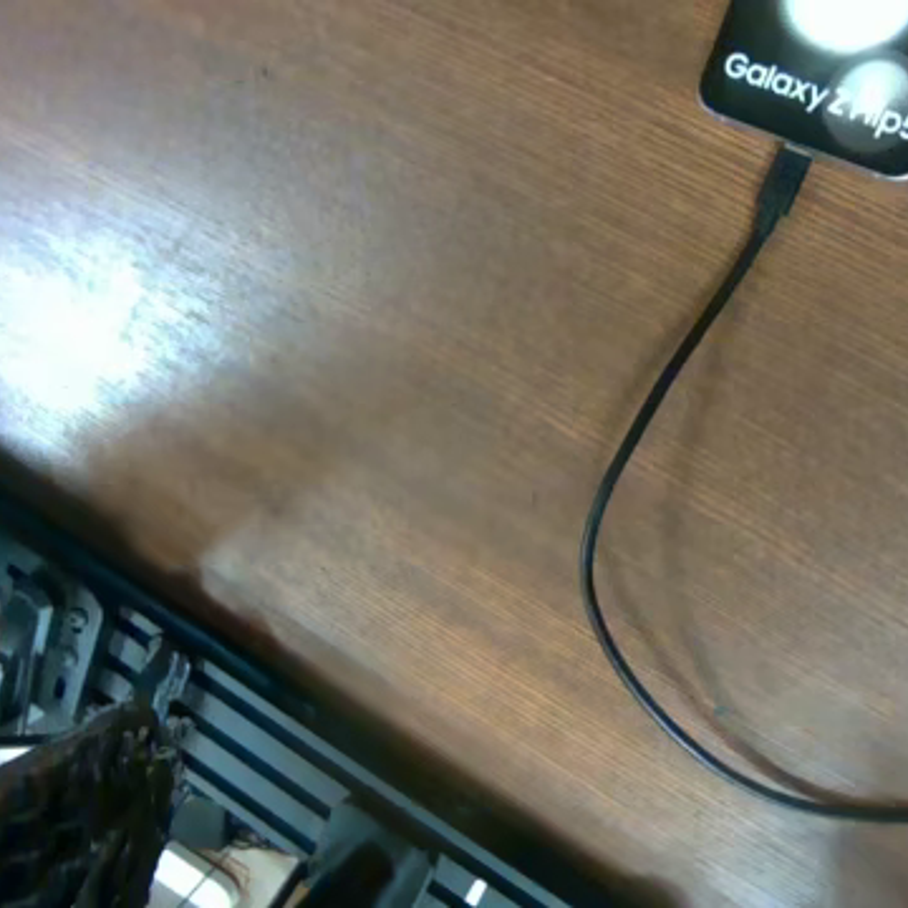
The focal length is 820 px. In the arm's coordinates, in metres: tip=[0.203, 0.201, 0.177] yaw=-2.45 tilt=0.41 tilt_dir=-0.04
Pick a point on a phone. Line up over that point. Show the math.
Phone: pixel (838, 74)
Where the gripper would land: (741, 471)
Offset right in the picture ≈ 0.024 m
Offset up in the picture ≈ 0.120 m
Picture right, in the arm's axes = (cos(yaw), sin(yaw)) = (cos(-2.45), sin(-2.45)) = (-0.770, -0.638)
Picture up, in the arm's axes = (-sin(yaw), cos(yaw)) = (0.638, -0.770)
Move = offset right × picture right + offset up × picture up = 0.024 × (-0.770, -0.638) + 0.120 × (0.638, -0.770) = (0.058, -0.108) m
Goal = tip + move = (0.203, 0.201) + (0.058, -0.108) = (0.261, 0.093) m
Length of the move = √(0.058² + (-0.108)²) = 0.123 m
Lined up to begin with (within 0.02 m)? 0.123 ≥ 0.02, so no
